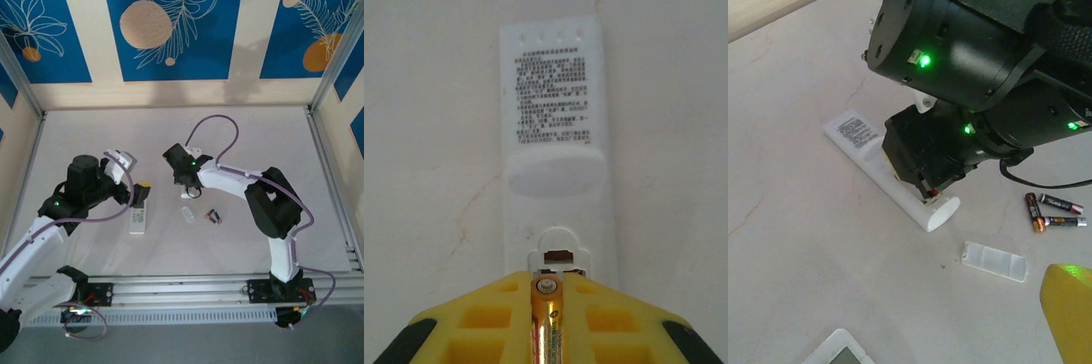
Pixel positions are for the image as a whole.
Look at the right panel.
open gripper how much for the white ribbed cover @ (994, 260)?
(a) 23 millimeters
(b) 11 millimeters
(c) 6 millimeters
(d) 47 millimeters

a

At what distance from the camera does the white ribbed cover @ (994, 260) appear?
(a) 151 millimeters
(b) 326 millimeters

b

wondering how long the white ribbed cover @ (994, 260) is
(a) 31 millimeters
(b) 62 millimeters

b

